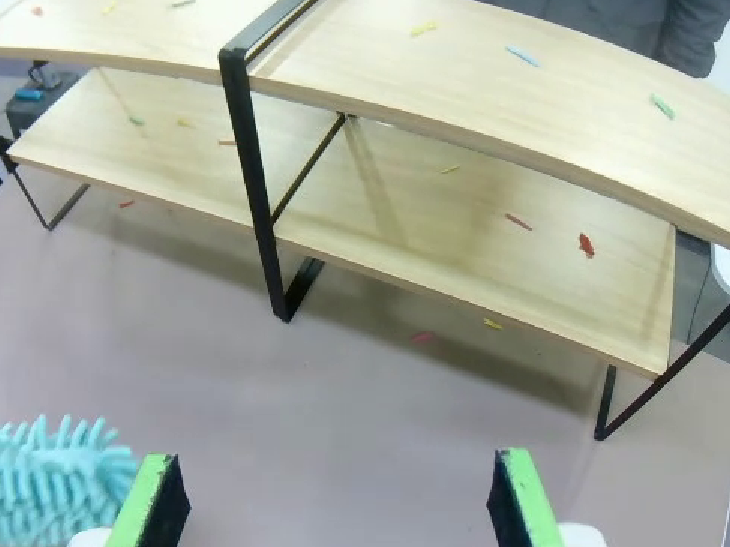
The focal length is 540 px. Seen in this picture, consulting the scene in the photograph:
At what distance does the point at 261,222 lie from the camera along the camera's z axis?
0.50 meters

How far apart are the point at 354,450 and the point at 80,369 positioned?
1.152ft

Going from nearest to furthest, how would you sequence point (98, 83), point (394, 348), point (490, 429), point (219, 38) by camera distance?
point (219, 38) → point (490, 429) → point (394, 348) → point (98, 83)

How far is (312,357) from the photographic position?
2.021ft

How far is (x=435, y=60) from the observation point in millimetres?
382

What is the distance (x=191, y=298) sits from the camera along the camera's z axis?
660 millimetres

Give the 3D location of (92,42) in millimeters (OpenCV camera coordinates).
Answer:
(-239, -213, 414)

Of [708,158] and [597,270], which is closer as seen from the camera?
[708,158]

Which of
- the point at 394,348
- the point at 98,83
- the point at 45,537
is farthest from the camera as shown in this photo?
the point at 98,83

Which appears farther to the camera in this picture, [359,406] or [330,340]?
[330,340]

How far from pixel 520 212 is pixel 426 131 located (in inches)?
8.86

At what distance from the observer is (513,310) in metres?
0.47

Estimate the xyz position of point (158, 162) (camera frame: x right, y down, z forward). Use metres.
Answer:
(-0.232, -0.129, 0.578)

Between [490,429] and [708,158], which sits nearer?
[708,158]

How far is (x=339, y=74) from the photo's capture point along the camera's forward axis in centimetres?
36.7

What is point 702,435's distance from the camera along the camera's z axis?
21.94 inches

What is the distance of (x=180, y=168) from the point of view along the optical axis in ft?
1.87

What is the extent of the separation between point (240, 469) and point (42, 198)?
55.7cm

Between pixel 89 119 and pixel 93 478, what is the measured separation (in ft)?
1.62

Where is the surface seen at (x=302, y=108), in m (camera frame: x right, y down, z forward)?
(-0.074, -0.202, 0.639)

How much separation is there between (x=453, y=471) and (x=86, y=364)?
454 mm

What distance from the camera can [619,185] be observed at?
316 mm

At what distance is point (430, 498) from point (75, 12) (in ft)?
2.05
